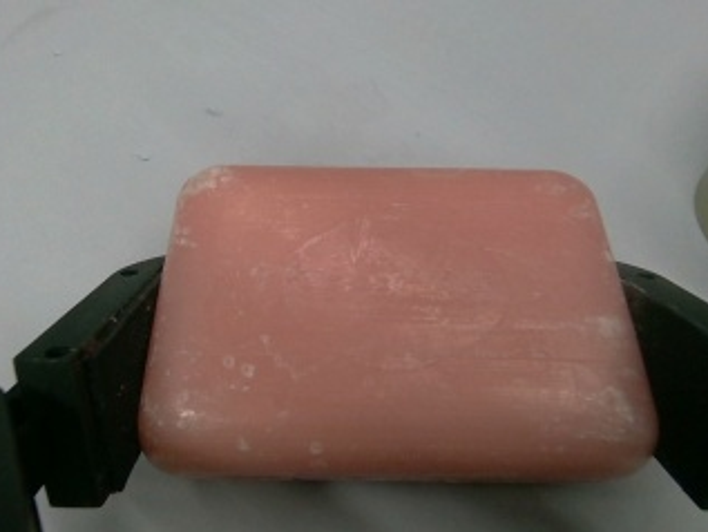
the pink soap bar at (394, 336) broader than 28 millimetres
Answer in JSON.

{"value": true}

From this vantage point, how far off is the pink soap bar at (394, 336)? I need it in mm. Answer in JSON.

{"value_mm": 68}

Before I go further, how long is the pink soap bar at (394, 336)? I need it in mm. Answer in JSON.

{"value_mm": 70}

